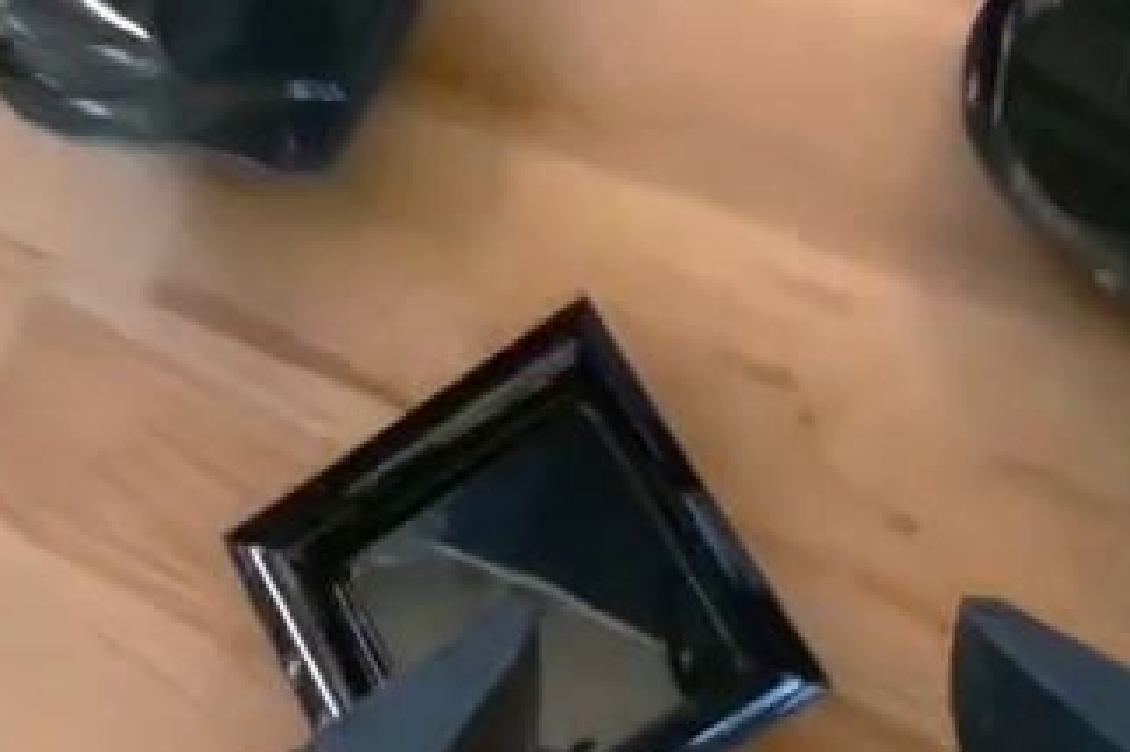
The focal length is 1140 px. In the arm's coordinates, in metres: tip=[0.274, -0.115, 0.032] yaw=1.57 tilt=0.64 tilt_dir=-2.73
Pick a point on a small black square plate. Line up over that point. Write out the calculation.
Small black square plate: at (526, 491)
Where the gripper would land: (822, 663)
Error right in the picture ≈ -0.043 m
Error up in the picture ≈ 0.025 m
Picture right, in the arm's axes = (cos(yaw), sin(yaw)) = (cos(1.57), sin(1.57)) = (0.001, 1.000)
Picture up, in the arm's axes = (-sin(yaw), cos(yaw)) = (-1.000, 0.001)
Move = error right × picture right + error up × picture up = -0.043 × (0.001, 1.000) + 0.025 × (-1.000, 0.001) = (-0.025, -0.043) m
Target = tip + move = (0.274, -0.115) + (-0.025, -0.043) = (0.249, -0.158) m
Length of the move = √((-0.025)² + (-0.043)²) = 0.050 m
Lined up before moving (within 0.02 m)? 0.050 ≥ 0.02, so no
